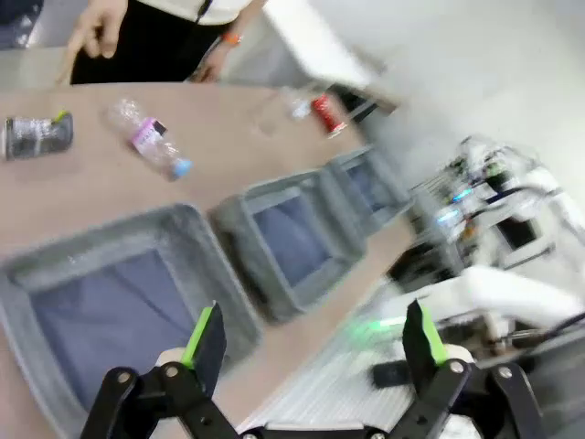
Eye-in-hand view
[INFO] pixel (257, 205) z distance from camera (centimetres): 62.9
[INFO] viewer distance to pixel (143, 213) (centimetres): 37.1
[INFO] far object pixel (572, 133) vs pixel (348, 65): pixel (572, 133)
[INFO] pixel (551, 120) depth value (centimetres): 243.2
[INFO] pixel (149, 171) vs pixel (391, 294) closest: pixel (149, 171)
